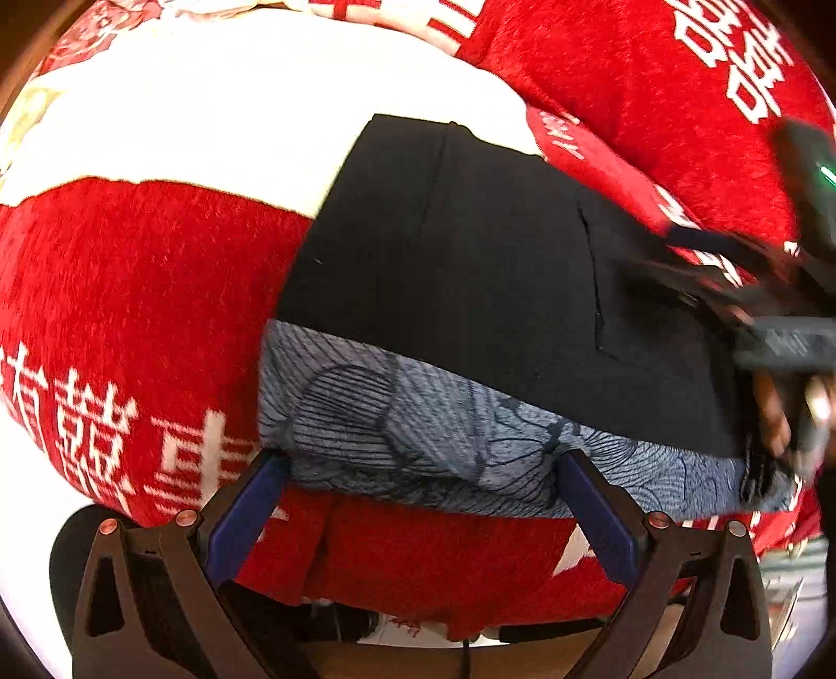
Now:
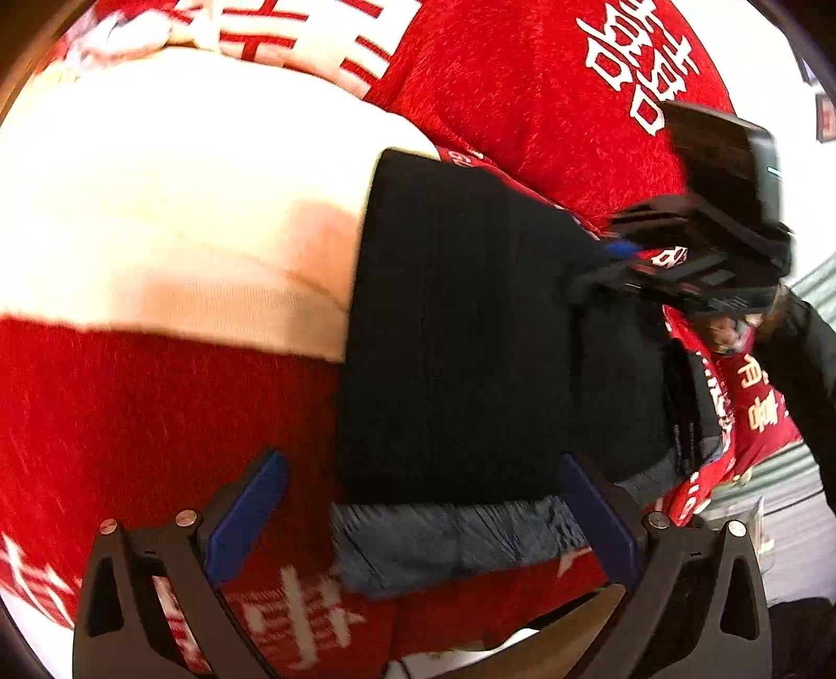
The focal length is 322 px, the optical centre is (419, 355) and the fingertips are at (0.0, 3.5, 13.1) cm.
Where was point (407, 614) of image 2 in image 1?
[343, 526]
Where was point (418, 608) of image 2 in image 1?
[359, 524]
